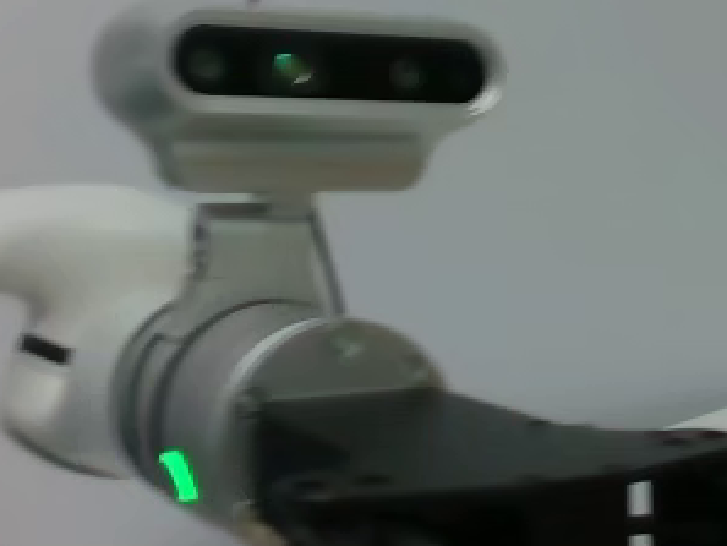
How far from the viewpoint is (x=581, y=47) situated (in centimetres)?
80.9

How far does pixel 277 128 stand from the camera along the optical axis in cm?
33.0

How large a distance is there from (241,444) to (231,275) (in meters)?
0.06

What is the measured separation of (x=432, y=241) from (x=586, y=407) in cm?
13.3

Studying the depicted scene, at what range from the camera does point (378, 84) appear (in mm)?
331

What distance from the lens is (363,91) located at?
12.99 inches

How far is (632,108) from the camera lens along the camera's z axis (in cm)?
81.6

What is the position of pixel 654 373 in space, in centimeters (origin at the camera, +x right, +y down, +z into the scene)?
(16.7, 5.8, 84.7)

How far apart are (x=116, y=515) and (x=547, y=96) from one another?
324 millimetres

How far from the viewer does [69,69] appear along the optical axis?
0.80 m

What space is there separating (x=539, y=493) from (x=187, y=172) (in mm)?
145

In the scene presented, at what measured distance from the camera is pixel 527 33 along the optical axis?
0.81 m

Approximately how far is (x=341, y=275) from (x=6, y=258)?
35.0 cm

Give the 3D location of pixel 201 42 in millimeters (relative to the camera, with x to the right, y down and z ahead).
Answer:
(-34, -49, 319)

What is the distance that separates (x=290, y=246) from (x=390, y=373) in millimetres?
54

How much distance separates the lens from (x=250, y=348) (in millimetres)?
329

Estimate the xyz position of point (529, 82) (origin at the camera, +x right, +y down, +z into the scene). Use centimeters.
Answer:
(9.1, -10.6, 81.1)

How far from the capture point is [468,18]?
0.80 meters
